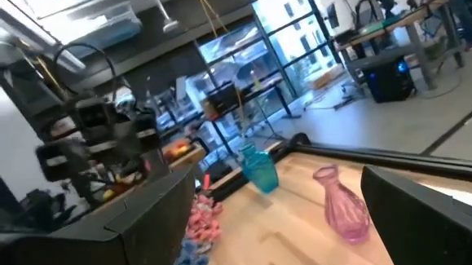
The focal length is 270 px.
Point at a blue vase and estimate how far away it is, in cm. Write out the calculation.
Location: (258, 165)
Edge pixels: (240, 148), (277, 185)
Size in the image = sqrt((277 - 240)**2 + (185 - 148)**2) = 52 px
Actual size ~ 12.8 cm
Depth = focal length * actual size / size in the image = 270 * 12.8 / 52 = 66.5 cm
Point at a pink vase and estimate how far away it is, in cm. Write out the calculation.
Location: (346, 214)
Edge pixels: (330, 166), (356, 243)
Size in the image = sqrt((356 - 330)**2 + (243 - 166)**2) = 81 px
Actual size ~ 11.5 cm
Depth = focal length * actual size / size in the image = 270 * 11.5 / 81 = 38.3 cm
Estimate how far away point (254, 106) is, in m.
4.809
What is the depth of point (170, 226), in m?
0.082
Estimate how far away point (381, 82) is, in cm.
327.9
